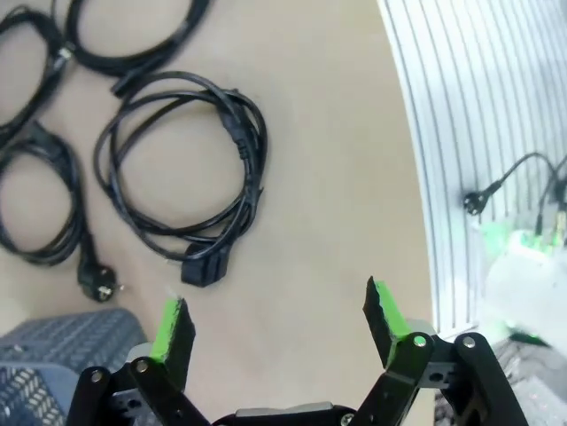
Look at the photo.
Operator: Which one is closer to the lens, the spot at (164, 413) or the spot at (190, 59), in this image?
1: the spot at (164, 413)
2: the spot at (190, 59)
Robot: 1
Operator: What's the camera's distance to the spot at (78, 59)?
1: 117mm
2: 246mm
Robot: 2
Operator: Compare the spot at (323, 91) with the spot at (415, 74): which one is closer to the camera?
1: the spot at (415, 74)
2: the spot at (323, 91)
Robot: 2
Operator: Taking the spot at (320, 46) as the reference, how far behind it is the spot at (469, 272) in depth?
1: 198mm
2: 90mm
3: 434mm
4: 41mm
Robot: 1
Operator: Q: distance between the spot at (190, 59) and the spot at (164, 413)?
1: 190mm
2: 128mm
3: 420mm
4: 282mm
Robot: 4
